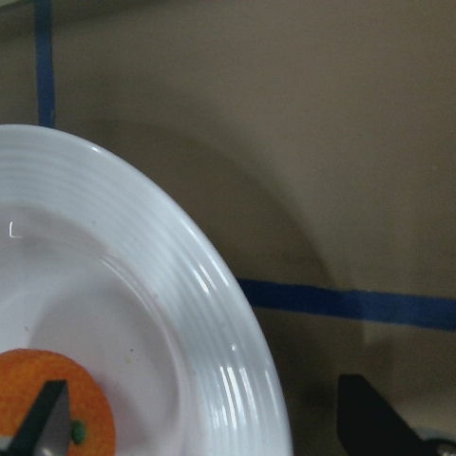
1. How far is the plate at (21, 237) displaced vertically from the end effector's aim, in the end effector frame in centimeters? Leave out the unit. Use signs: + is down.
-5.0
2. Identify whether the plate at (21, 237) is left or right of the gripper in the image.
left
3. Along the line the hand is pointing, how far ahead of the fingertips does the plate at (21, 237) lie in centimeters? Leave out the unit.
3.6
